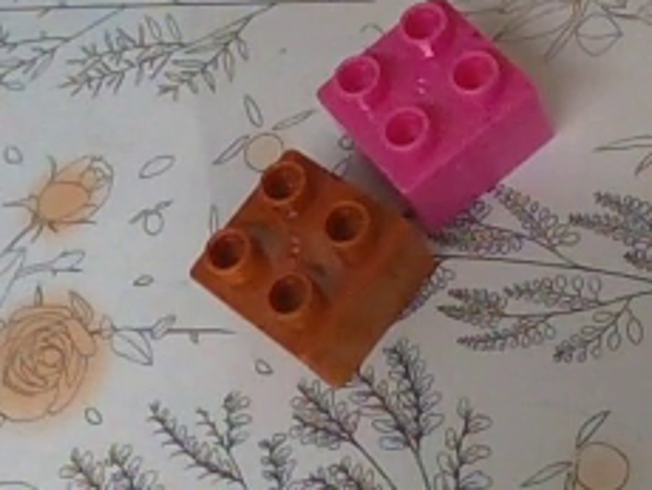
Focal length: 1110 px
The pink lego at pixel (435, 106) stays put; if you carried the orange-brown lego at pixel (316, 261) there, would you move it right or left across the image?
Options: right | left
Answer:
right
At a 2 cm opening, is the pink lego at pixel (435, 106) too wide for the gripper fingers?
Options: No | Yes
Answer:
Yes
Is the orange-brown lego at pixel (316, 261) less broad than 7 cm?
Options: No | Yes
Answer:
Yes
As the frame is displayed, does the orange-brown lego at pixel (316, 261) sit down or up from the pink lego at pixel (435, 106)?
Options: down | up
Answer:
down
